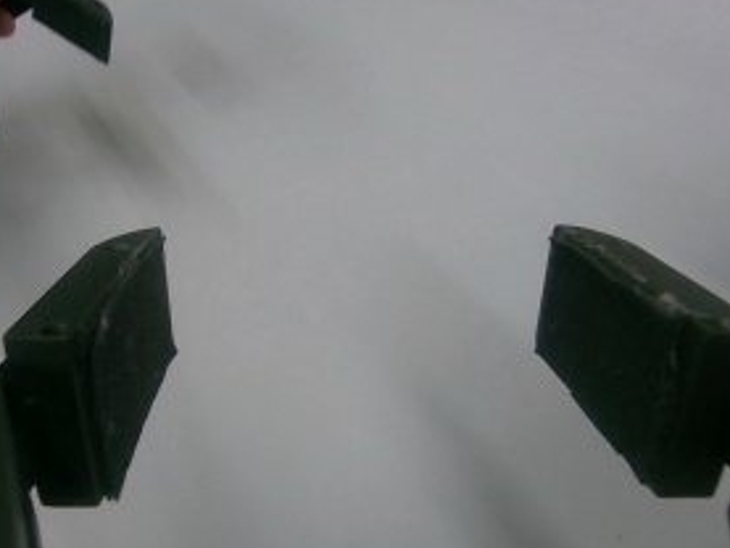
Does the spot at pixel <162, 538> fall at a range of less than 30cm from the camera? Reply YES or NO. YES
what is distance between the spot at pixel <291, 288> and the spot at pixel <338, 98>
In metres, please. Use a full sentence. Going straight from the spot at pixel <291, 288> to the spot at pixel <338, 98> covers 0.105m.
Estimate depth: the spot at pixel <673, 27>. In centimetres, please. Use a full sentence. Looking through the camera, the spot at pixel <673, 27> is about 23.3cm away.
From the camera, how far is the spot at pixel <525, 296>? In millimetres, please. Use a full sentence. From the viewpoint of this photo, the spot at pixel <525, 296> is 181mm away.
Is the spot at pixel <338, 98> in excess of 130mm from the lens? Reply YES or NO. YES
